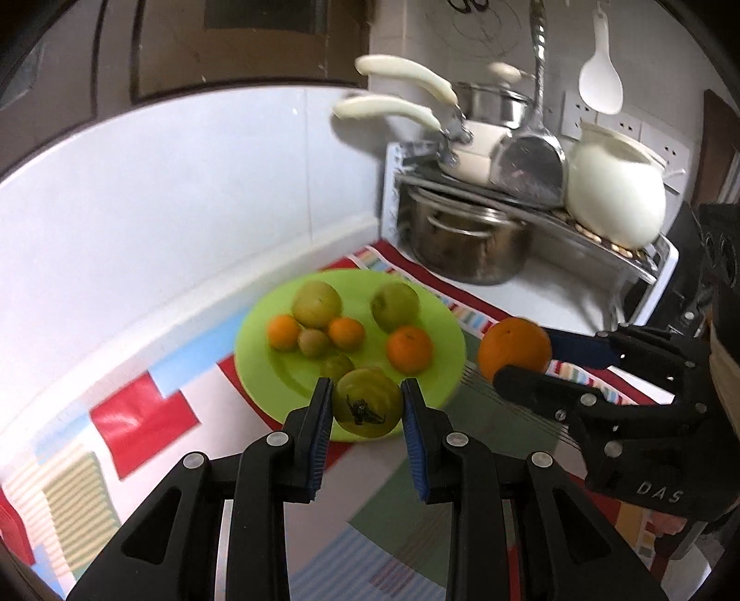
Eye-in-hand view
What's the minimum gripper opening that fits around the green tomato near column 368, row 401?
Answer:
2.9 centimeters
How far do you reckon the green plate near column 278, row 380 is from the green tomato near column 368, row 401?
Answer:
15.2 centimeters
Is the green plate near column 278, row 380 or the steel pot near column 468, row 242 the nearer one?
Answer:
the green plate
